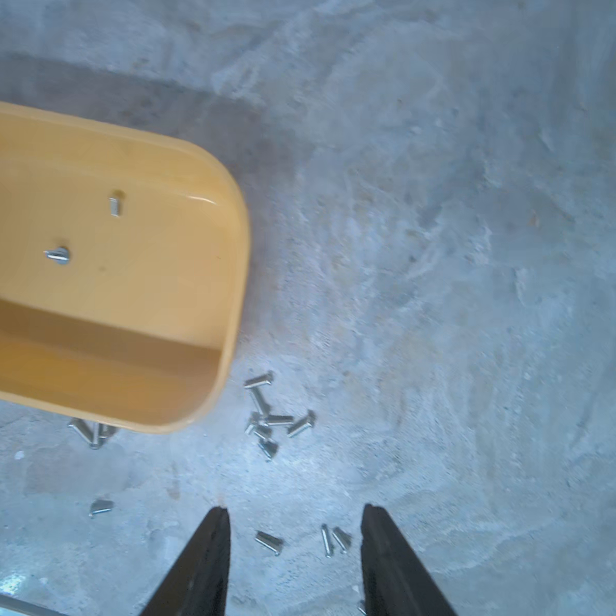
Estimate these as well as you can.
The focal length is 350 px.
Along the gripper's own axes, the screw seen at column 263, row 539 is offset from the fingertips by 3 cm to the left, 19 cm down and 12 cm forward.
